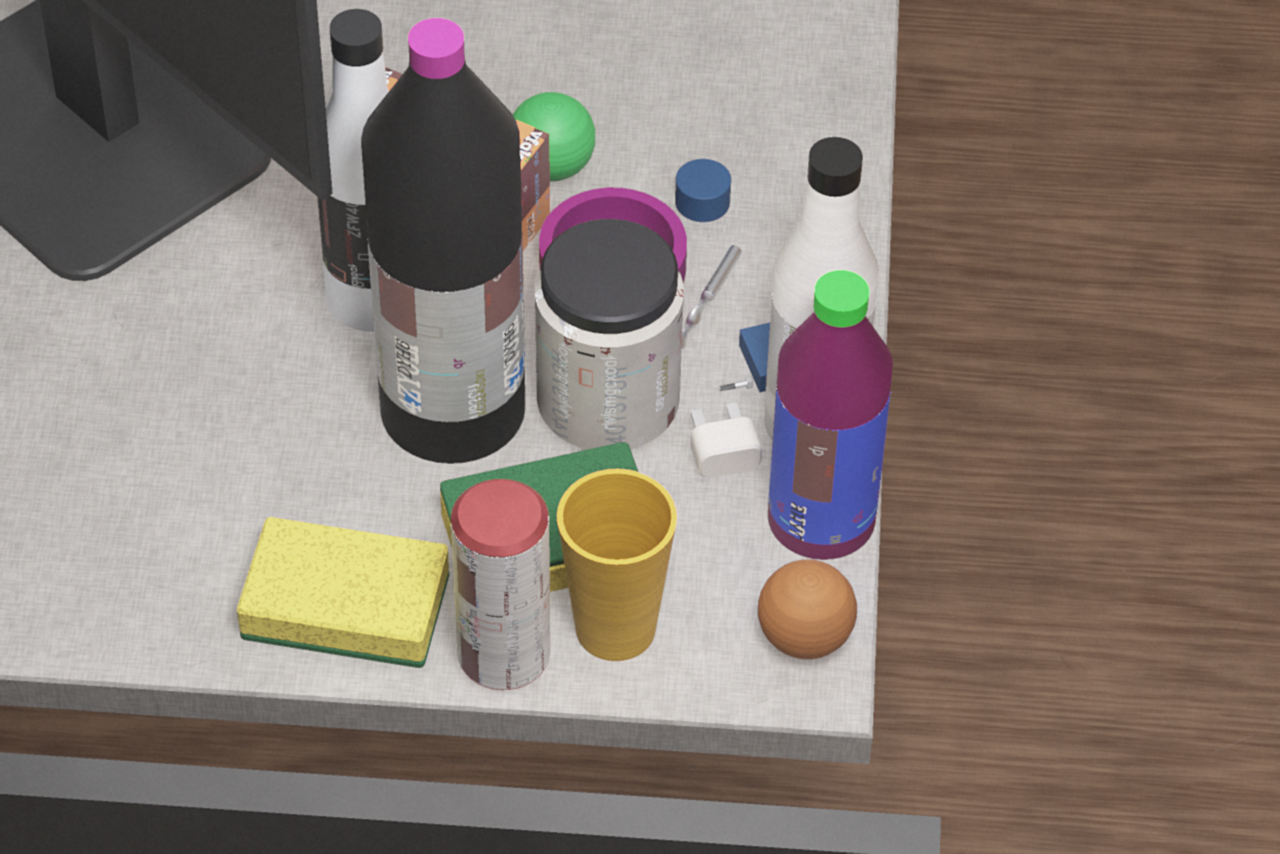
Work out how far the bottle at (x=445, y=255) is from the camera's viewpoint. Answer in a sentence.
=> The camera is 6.2 feet from the bottle at (x=445, y=255).
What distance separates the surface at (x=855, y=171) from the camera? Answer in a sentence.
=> I'd say 6.2 feet.
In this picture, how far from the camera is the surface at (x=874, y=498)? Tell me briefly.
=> 6.5 feet from the camera.
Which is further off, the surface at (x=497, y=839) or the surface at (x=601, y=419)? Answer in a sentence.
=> The surface at (x=601, y=419) is further away.
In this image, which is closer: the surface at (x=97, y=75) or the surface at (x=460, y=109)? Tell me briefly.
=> The surface at (x=460, y=109).
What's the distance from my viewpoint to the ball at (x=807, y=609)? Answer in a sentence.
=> It's about 6.3 feet away.
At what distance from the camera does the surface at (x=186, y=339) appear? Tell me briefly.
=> Depth: 6.9 feet.
